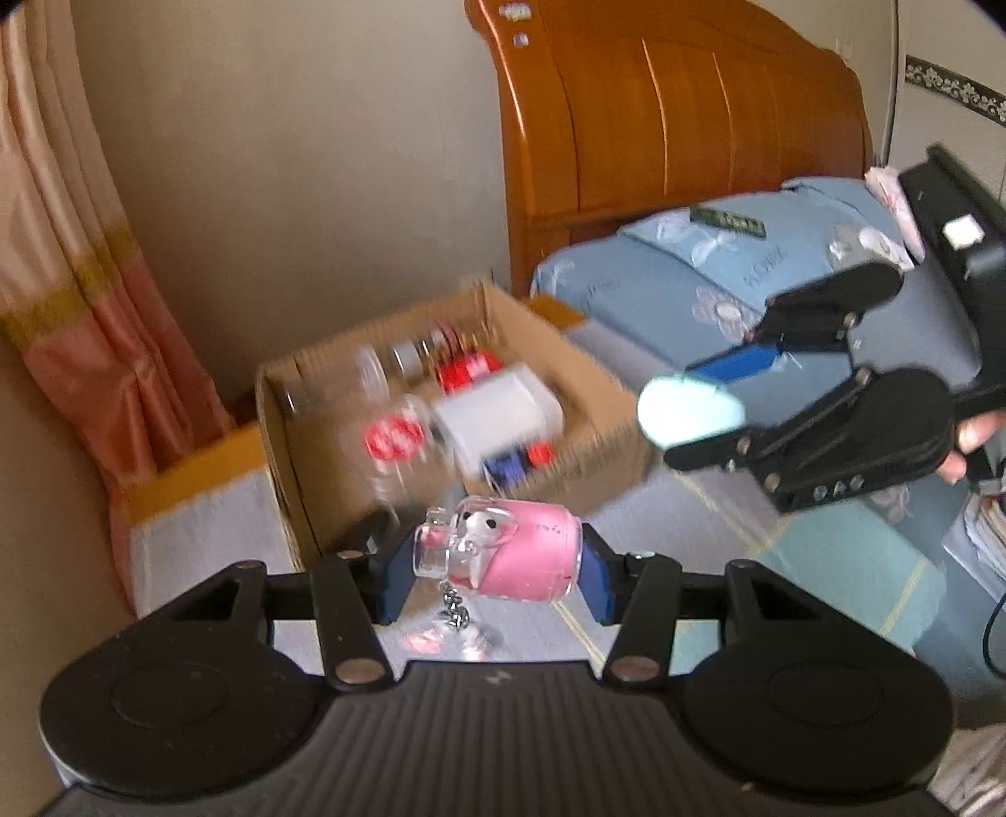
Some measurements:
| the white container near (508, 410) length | 89 mm. |
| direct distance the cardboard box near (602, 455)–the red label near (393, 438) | 149 mm. |
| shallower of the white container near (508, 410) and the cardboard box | The cardboard box. |
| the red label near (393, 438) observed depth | 336 mm. |
